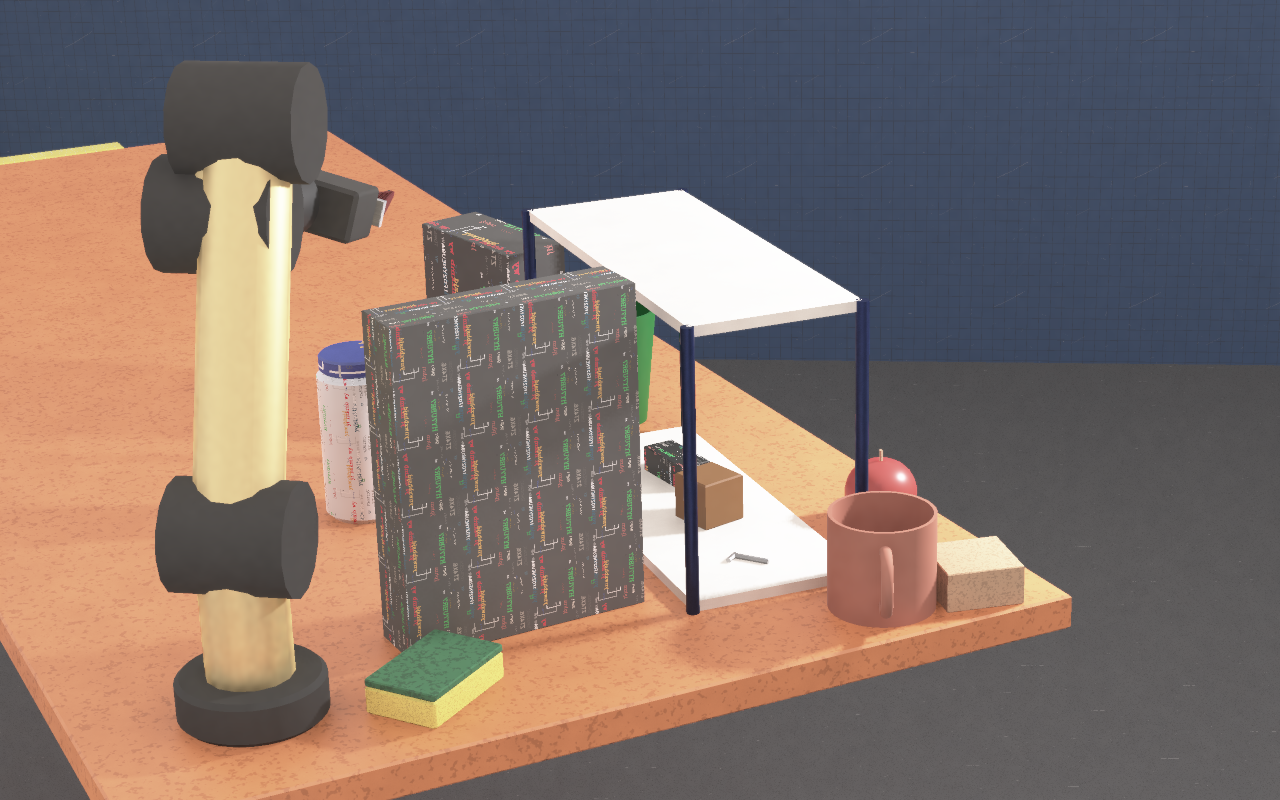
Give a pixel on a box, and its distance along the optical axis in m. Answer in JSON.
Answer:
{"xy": [506, 456], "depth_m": 1.917}

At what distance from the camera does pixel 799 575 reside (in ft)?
6.701

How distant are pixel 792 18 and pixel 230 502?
11.536 ft

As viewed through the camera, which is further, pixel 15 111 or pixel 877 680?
pixel 15 111

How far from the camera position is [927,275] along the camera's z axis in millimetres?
5283

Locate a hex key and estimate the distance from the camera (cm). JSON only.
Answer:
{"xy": [747, 558], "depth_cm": 207.1}

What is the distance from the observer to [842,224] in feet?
17.271

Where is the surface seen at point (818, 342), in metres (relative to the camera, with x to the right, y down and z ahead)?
(0.389, -0.125, 5.362)

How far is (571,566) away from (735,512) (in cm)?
22.5

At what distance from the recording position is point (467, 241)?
2.354 m

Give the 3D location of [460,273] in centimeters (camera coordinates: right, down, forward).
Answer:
(-17.3, -12.2, 237.8)

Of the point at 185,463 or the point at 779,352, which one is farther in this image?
the point at 779,352

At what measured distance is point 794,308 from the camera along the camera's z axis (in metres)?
1.954

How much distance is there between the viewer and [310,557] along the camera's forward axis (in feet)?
5.980

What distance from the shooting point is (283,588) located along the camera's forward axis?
5.808ft

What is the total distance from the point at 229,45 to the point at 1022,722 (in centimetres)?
244.2

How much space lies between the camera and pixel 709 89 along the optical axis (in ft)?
17.040

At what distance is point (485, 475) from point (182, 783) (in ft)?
1.105

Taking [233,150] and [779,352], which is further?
[779,352]
